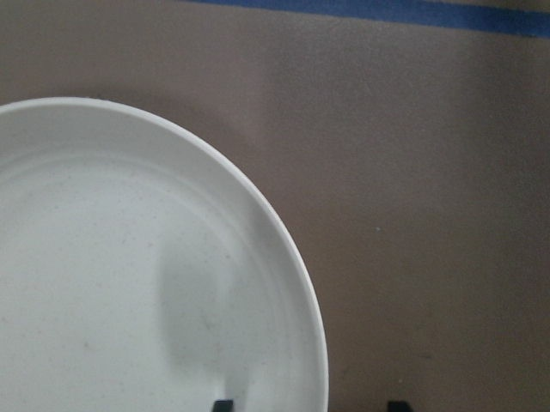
Q1. depth from camera for point 119,302
In mm, please. No need to be exact. Return JSON.
A1. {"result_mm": 166}

Q2. Estimate the distance that separates point 119,302 and point 71,252. In mm, please. No need to be exact. Return JSON.
A2. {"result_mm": 29}

Q3. How far from the camera would you say point 456,330 is? In mm, please. No need to be exact. Return JSON.
A3. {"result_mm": 160}

